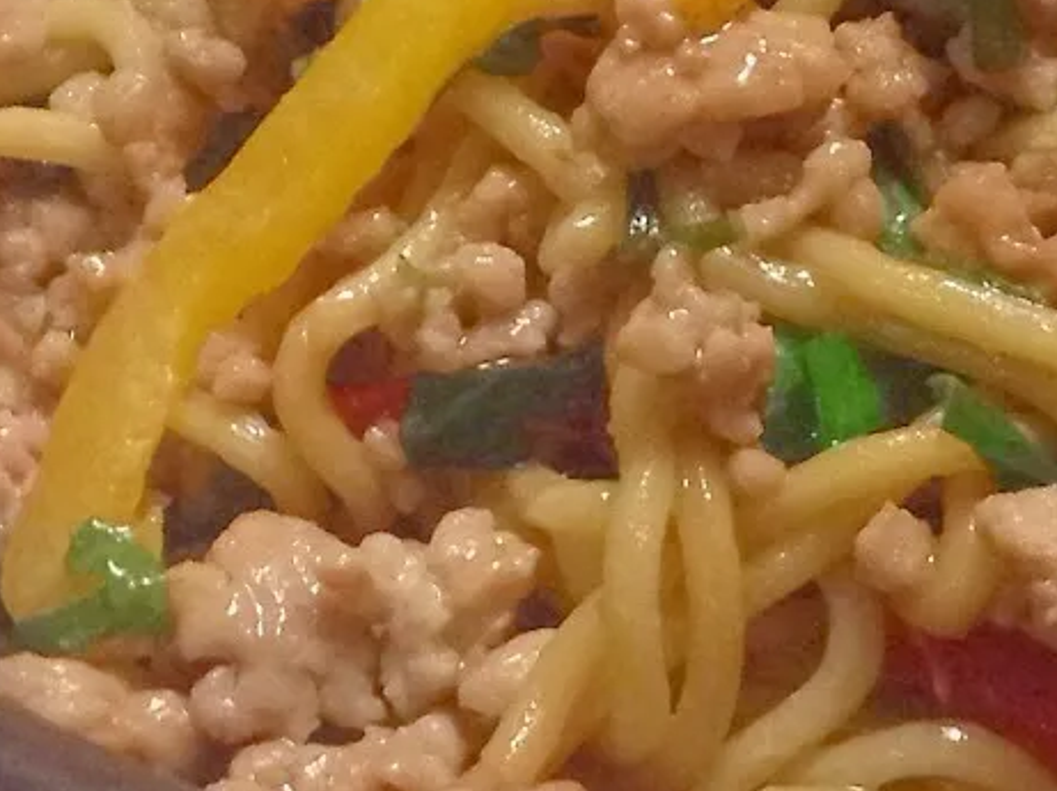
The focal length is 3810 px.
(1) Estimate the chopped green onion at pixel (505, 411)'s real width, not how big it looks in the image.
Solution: 0.8 centimeters
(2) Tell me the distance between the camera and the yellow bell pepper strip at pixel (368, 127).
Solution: 29.6 centimeters
